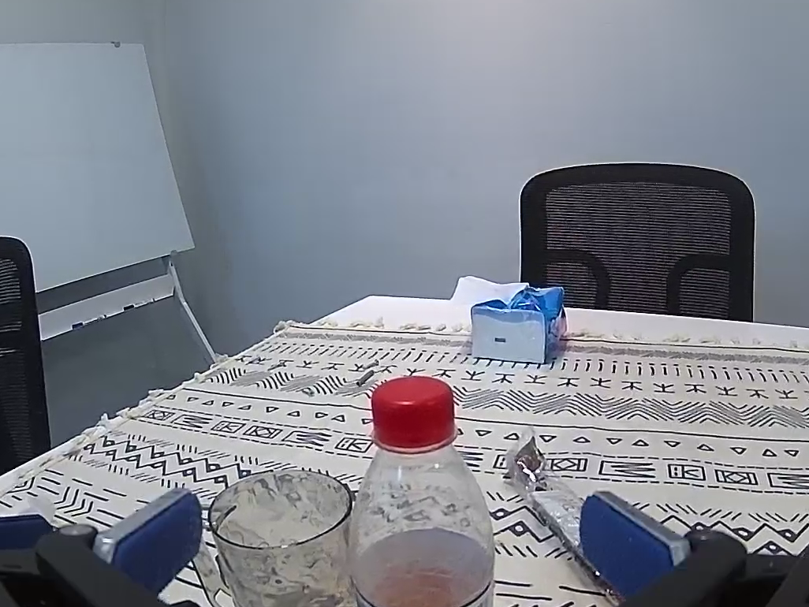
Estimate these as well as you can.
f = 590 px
which way does the red cap near column 412, row 411 need to move to get to the whiteboard near column 53, row 130? left or right?
Left
Is the width of the red cap near column 412, row 411 too great for fingers that open to 1 cm? Answer yes or no.
Yes
Assuming the whiteboard near column 53, row 130 stays put, should the red cap near column 412, row 411 be carried down or up in the picture to reach it?
Up
Is the whiteboard near column 53, row 130 positioned nearer to the camera than the red cap near column 412, row 411, or farther away from it? Answer with closer or farther.
Farther
